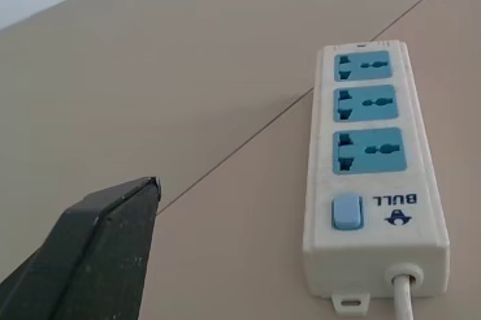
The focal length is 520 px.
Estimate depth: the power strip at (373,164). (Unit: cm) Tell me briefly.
The camera sees the power strip at (373,164) at a depth of 22.6 cm.
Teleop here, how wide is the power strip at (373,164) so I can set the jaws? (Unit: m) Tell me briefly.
From the image, the width of the power strip at (373,164) is estimated at 0.053 m.
